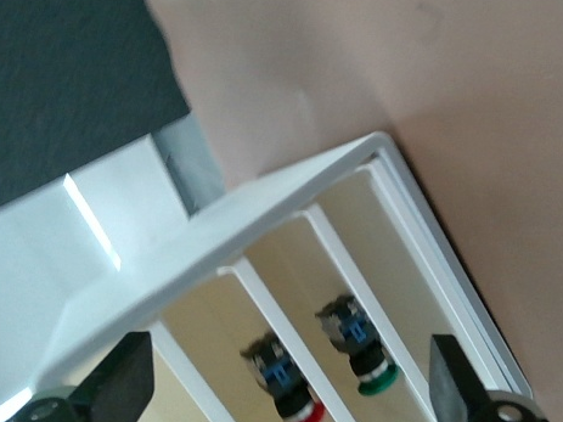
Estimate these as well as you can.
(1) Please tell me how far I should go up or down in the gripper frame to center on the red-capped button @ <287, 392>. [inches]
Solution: The gripper should go 4.7 inches down.
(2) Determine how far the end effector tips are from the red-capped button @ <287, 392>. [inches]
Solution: 9.0 inches, roughly.
